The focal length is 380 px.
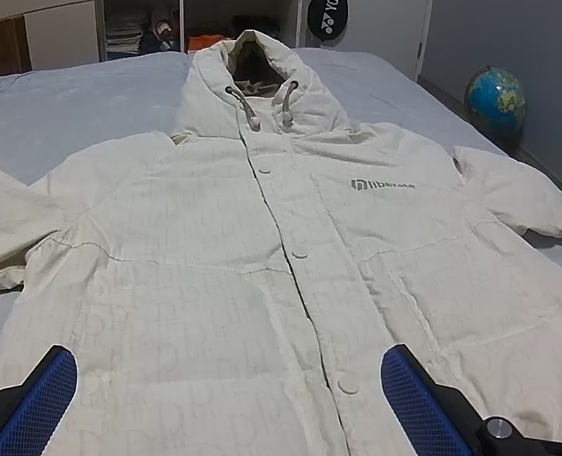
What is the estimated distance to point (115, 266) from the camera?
302 millimetres

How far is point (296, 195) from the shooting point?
0.43 m

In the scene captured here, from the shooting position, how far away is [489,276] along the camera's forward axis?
330mm

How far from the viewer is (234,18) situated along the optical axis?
1.93 metres

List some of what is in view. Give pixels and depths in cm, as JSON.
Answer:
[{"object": "white hooded coat", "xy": [231, 287], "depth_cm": 30.1}]

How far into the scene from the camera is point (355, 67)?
99.4cm

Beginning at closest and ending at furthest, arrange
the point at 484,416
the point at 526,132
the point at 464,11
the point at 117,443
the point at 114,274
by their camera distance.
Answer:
1. the point at 117,443
2. the point at 484,416
3. the point at 114,274
4. the point at 526,132
5. the point at 464,11

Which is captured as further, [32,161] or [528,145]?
[528,145]

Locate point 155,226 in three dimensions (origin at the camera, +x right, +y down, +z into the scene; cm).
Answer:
(-12.5, -0.3, 36.2)

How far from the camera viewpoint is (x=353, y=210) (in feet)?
1.35

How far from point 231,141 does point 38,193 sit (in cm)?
26.2

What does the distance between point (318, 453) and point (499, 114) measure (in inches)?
65.16

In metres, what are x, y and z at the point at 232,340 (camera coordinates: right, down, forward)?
(-0.032, 0.077, 0.249)

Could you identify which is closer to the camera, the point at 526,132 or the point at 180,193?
the point at 180,193

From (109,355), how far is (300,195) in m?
0.28

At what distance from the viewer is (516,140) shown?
5.227 feet

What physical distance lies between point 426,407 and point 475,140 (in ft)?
2.50

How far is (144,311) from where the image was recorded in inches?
10.16
